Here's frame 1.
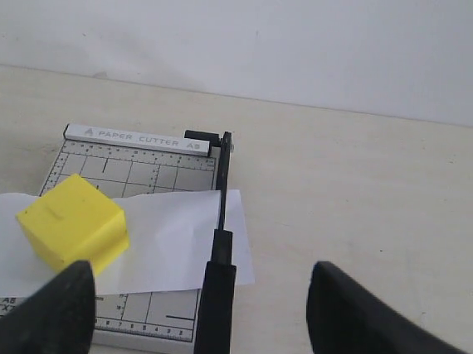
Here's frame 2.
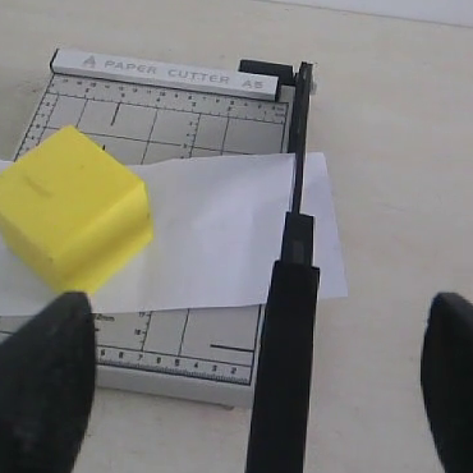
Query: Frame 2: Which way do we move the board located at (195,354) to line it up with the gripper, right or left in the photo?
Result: Right.
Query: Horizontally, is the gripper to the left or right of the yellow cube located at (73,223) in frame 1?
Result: Right.
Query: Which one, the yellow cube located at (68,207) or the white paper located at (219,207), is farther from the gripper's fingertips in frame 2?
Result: The white paper.
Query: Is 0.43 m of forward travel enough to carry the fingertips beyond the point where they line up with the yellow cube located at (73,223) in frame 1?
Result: Yes.
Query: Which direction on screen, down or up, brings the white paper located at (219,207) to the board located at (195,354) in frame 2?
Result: Down.
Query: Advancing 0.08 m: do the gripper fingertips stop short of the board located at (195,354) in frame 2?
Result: Yes.
